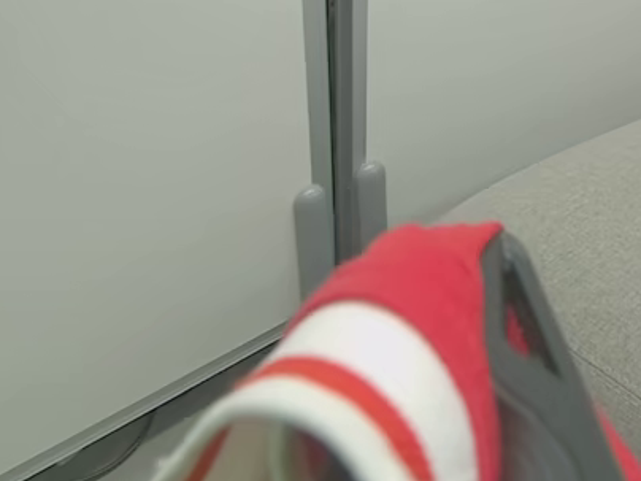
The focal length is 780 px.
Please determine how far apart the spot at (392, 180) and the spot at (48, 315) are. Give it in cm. 38.0 cm
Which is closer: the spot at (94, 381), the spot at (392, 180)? the spot at (94, 381)
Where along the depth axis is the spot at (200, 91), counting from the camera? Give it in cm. 69.7 cm
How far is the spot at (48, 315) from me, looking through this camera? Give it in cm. 71.4 cm
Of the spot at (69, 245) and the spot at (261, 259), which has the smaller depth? the spot at (69, 245)
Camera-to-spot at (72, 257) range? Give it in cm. 70.1 cm
